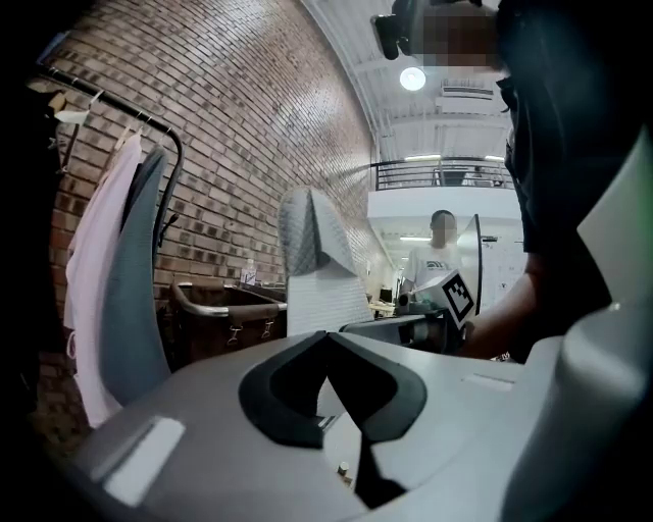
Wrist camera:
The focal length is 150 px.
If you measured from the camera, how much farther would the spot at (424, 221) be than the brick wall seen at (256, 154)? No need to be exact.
Roughly 7 feet.
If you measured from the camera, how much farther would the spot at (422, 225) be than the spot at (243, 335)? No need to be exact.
Roughly 9 feet.
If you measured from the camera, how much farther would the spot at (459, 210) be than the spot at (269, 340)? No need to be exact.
Roughly 6 feet.
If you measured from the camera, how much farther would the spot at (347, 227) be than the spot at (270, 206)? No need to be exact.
Roughly 4 feet.
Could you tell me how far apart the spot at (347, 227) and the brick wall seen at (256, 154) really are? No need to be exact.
Roughly 5 feet.
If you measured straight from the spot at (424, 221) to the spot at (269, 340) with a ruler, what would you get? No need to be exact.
Roughly 11 feet.
